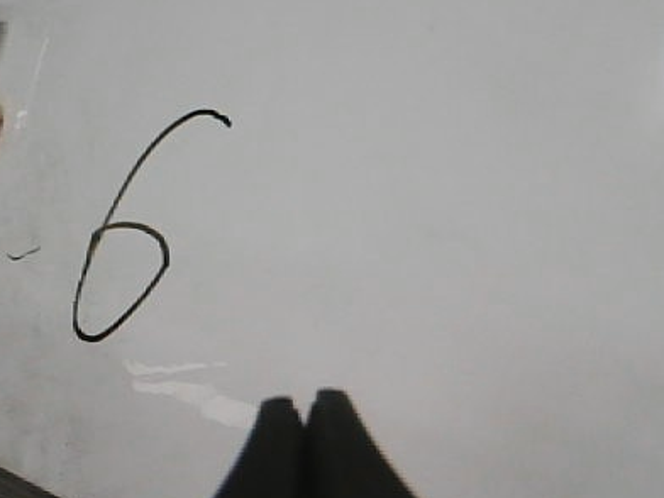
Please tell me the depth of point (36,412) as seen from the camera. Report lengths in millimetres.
About 341 mm

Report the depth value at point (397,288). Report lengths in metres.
About 0.293 m

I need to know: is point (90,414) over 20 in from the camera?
No

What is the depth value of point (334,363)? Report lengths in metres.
About 0.293 m

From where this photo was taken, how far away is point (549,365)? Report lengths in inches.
About 10.4 in

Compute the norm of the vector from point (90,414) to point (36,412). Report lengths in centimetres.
About 2.9 cm

